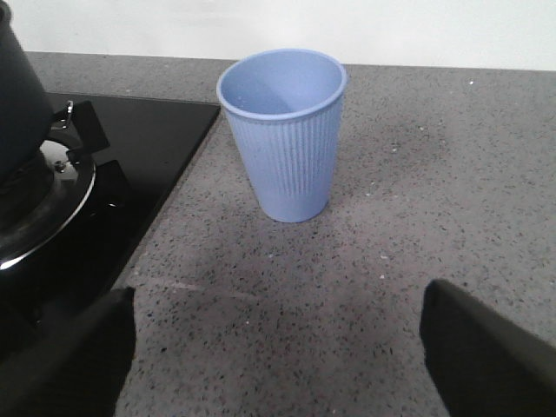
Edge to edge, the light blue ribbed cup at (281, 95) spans 2.7 in.
